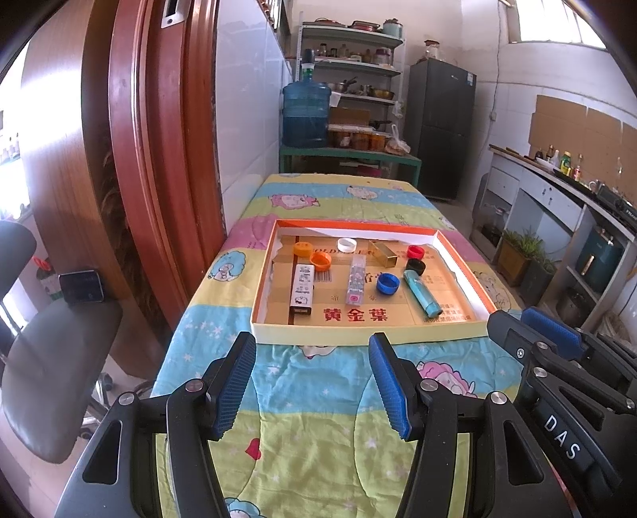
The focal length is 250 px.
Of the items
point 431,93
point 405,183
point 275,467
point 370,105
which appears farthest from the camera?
point 370,105

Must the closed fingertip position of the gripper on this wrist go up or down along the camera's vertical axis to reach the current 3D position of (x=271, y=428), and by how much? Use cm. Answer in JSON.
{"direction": "down", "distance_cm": 9.7}

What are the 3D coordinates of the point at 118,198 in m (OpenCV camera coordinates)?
(-0.334, -0.128, 0.307)

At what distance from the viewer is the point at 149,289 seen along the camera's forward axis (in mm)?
419

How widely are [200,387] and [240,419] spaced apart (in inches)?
5.51

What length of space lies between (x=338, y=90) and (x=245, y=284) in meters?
2.325

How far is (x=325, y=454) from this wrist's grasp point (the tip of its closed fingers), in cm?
11.6

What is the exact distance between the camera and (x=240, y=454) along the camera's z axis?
0.153 m

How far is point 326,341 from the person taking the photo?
0.796 feet

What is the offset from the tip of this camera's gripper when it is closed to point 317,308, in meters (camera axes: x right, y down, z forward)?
(0.004, 0.007, 0.161)

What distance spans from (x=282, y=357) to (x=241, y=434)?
0.291 feet

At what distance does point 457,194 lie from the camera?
7.515ft

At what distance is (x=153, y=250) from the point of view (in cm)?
34.0

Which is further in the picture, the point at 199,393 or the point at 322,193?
the point at 322,193

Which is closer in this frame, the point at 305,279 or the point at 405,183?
the point at 305,279

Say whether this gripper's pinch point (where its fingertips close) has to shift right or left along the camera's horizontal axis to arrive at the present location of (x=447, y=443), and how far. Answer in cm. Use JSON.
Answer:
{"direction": "right", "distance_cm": 3.6}

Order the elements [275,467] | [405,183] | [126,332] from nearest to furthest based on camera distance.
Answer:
[275,467]
[126,332]
[405,183]

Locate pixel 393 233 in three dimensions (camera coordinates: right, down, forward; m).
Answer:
(0.142, -0.071, 0.421)

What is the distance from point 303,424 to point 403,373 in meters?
0.139

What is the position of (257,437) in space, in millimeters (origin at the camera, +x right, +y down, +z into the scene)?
(-47, 136, 168)

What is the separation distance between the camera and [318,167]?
1974 mm

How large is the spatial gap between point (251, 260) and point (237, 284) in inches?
2.31

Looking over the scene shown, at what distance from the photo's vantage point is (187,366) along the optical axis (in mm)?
215

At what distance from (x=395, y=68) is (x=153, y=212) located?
255.2cm

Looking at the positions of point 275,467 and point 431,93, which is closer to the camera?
point 275,467

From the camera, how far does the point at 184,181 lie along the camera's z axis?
28.2 cm

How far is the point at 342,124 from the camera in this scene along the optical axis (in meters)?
1.229
